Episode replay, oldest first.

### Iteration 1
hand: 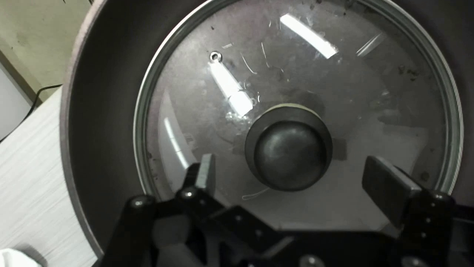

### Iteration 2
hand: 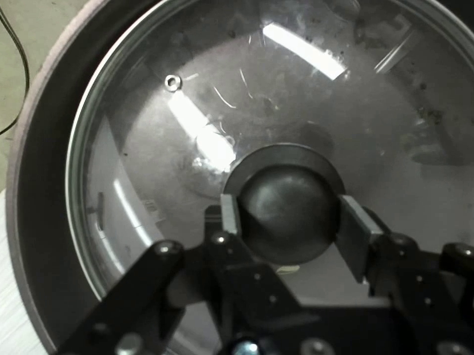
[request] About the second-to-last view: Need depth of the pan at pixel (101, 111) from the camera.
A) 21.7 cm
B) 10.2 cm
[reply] A
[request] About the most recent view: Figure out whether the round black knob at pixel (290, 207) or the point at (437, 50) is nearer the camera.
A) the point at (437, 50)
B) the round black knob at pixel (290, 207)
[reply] B
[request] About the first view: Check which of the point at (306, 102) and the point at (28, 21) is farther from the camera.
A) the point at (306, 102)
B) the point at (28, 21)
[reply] B
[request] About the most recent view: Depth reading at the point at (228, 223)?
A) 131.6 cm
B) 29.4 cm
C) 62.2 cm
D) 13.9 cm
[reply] D
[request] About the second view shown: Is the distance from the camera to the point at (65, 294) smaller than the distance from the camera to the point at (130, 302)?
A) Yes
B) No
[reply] B
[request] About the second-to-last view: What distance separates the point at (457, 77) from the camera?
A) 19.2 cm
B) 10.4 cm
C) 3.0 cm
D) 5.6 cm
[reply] A
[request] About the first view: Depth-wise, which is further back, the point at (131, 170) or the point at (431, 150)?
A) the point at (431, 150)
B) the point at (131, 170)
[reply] B
